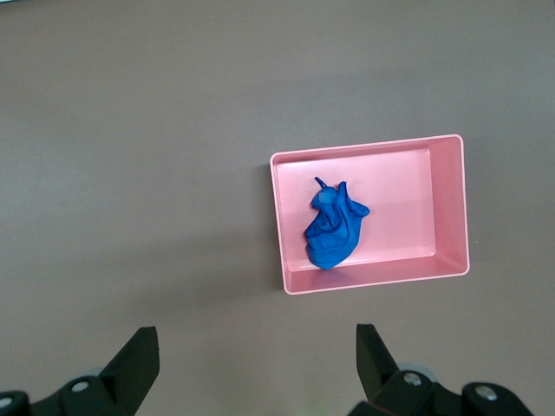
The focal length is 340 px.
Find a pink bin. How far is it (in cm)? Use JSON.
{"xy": [408, 208], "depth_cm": 65.7}
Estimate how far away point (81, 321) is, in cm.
67.2
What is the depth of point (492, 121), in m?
0.641
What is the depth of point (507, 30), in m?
0.624
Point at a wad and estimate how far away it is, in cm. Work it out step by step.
Location: (334, 229)
Endpoints: (328, 269), (345, 182)
Span in pixels = sqrt((345 - 328)**2 + (269 - 182)**2) = 89 px
True span ~ 17.0 cm
Depth = focal length * true span / span in pixels = 340 * 17.0 / 89 = 64.9 cm
